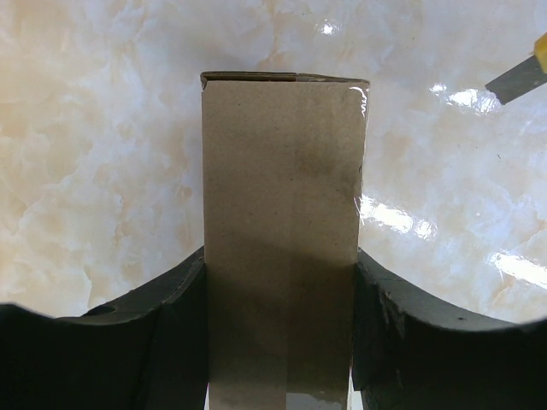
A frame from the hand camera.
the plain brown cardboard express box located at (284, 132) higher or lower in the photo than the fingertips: higher
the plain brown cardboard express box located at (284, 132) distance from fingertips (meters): 0.063
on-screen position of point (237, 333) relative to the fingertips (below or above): below
